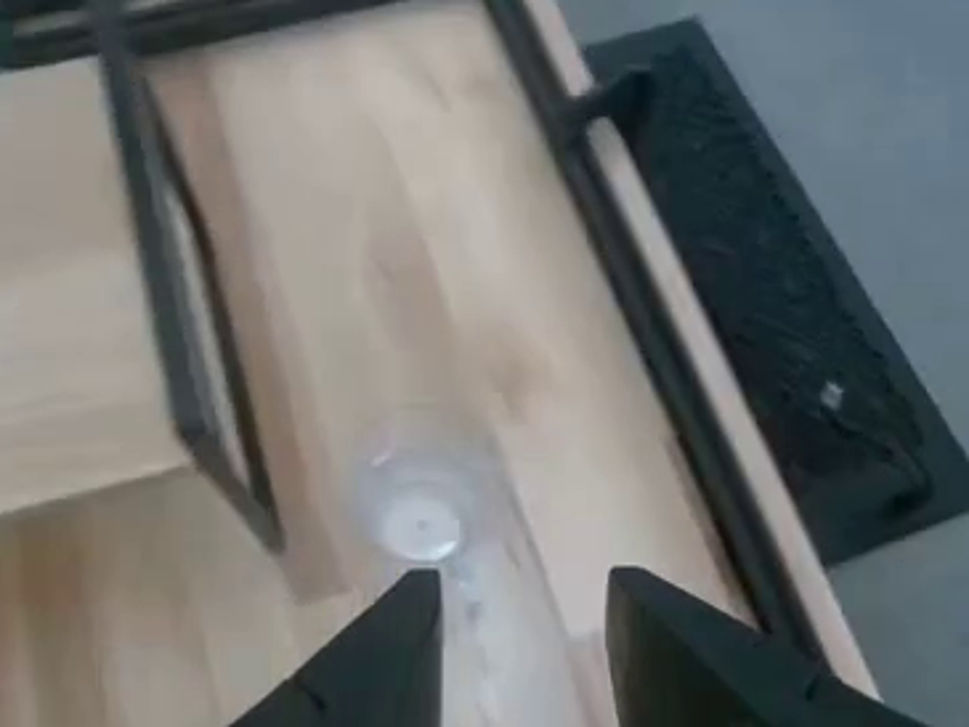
Operator: Test: the small cup @ <423, 502> width greater than 4 centimetres? (Y/N)
Robot: Y.
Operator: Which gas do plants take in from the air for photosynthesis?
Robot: Carbon dioxide
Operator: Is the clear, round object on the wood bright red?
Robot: No, it isn't red; it is clear and whitish.
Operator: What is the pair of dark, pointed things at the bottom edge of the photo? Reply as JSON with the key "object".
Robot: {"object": "gripper fingers"}
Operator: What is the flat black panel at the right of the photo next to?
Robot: It is next to the wooden surface's edge, along which a dark bar runs.
